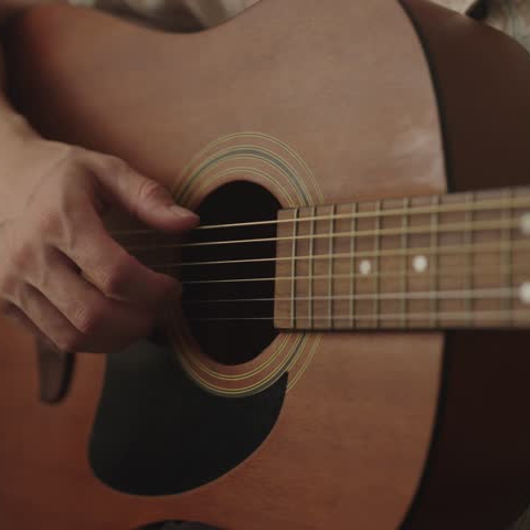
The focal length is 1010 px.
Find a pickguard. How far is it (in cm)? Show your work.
Position in the image: (172, 425)
Opposite edges: (95, 425), (272, 425)
Size in the image = 272 - 95 = 177 px
Actual size ≈ 10.6 cm
Distance from the camera = focal length · actual size / size in the image = 1010 · 10.6 / 177 = 60.5 cm
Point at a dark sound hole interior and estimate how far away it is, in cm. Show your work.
Position in the image: (233, 274)
Opposite edges: (226, 362), (240, 181)
Size in the image = √((240 - 226)² + (362 - 181)²) = 182 px
Actual size ≈ 10.5 cm
Distance from the camera = focal length · actual size / size in the image = 1010 · 10.5 / 182 = 58.3 cm
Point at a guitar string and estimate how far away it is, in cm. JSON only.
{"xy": [501, 223], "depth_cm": 43.2}
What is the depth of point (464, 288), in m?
0.441
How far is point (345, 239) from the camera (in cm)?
48.6
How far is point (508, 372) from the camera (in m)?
0.475
